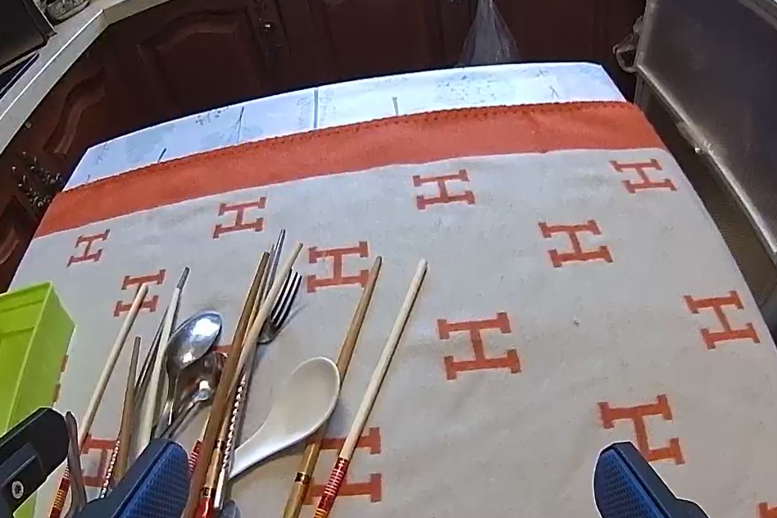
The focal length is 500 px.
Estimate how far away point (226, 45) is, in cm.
87.2
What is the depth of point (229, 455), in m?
0.285
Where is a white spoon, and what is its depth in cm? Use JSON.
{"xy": [308, 397], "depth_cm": 30.3}
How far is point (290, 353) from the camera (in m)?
0.331
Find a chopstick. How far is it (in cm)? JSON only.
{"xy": [399, 326], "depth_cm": 32.8}
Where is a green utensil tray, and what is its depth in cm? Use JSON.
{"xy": [11, 344], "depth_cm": 37.7}
